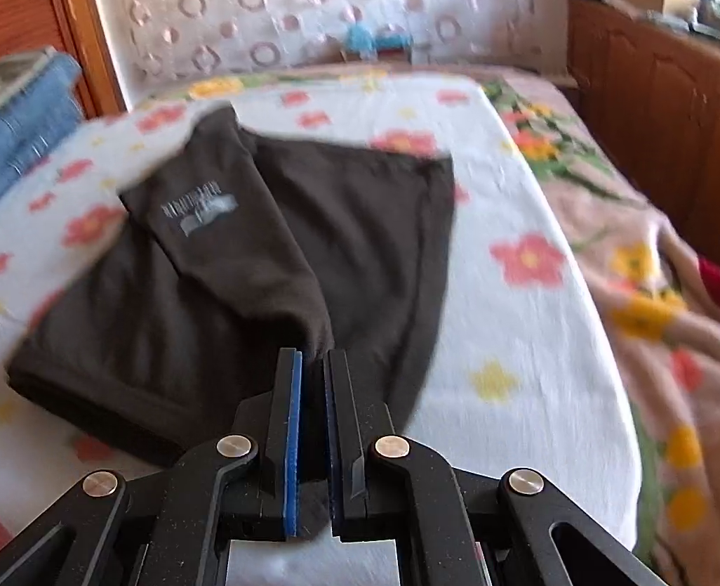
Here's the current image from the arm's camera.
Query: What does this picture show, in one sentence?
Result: It shows a black two-jawed gripper at a dark piece of clothing laid on a flower-patterned white cloth in a room.
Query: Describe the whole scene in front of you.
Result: My black gripper is closed at a dark garment with a pale printed logo, which lies partly folded on a white cloth with red and yellow flowers. The cloth covers a raised surface with a pink floral blanket showing along its right side. Blue denim-like fabric sits at the left, brown cabinets line the right, and a wall covering with a circle pattern is at the back.
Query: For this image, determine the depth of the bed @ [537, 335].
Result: 19.9 cm
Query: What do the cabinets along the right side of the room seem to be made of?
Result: They seem to be made of brown wood.
